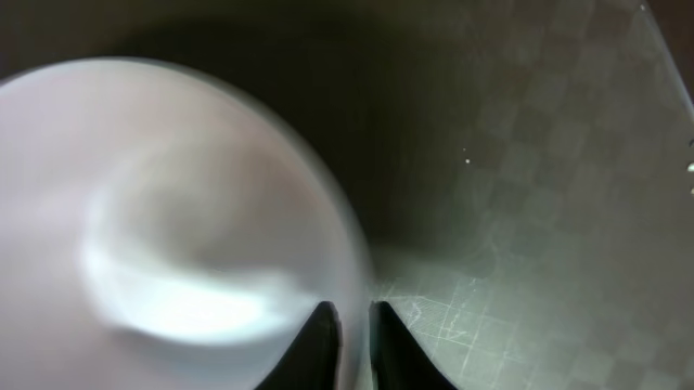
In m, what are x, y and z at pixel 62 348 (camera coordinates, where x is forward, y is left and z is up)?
(0.125, 0.103, -0.055)

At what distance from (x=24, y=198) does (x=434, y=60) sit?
0.478 ft

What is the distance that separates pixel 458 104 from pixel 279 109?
62 millimetres

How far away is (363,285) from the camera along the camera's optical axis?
0.13 m

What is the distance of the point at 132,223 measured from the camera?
0.418ft

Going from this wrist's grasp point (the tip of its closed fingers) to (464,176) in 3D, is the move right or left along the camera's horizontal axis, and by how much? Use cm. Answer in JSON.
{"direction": "right", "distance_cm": 4.1}

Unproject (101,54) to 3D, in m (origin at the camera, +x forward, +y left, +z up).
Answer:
(0.125, 0.089, 0.051)

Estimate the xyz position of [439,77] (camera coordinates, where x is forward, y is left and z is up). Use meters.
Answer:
(0.119, -0.031, 0.040)

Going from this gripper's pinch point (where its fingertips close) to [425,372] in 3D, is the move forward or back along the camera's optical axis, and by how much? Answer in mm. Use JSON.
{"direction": "back", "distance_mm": 37}

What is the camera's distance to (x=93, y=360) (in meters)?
0.13

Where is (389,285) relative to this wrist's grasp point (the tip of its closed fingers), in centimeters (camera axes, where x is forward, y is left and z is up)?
(3.4, -1.6, 0.1)

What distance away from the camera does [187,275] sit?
12.9 cm

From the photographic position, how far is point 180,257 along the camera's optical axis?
0.423 ft

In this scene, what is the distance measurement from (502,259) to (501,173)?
0.03 metres

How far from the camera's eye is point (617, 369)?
0.13 meters

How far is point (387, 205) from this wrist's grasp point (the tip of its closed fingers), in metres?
0.04

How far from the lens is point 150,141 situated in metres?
0.12

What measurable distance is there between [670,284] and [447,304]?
3.08 inches

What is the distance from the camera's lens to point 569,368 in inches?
5.10

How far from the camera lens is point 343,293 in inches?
4.95

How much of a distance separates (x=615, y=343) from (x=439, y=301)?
0.07 meters
